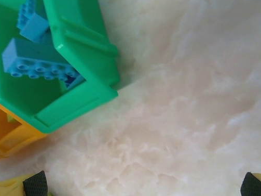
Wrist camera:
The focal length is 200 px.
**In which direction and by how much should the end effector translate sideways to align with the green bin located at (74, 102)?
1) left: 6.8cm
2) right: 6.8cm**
1

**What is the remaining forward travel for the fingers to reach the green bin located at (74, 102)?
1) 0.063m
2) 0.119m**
2

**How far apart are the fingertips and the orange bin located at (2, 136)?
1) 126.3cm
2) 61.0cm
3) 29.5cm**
3

